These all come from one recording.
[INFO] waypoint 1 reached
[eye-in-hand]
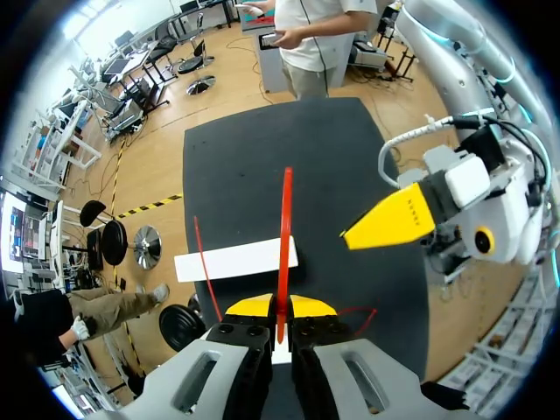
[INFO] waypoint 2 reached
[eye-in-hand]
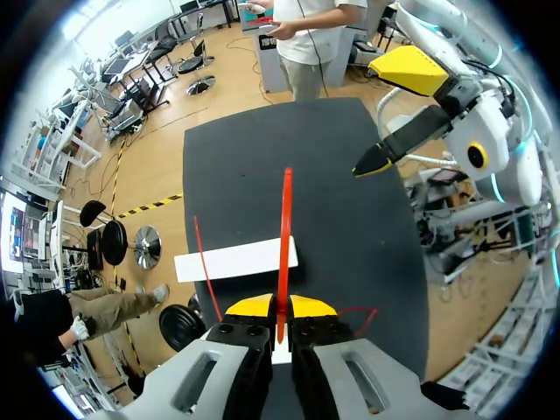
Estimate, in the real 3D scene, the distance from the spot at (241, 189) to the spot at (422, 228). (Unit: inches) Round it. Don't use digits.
Fifty inches
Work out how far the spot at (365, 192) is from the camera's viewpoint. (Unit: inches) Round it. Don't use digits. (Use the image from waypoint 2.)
Twenty inches
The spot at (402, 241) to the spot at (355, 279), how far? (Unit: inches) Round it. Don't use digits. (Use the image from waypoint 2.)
Seven inches
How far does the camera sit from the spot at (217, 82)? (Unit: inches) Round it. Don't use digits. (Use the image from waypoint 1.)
Sixty-five inches
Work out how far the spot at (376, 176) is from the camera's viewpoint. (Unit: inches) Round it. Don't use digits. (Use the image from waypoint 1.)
Twenty inches
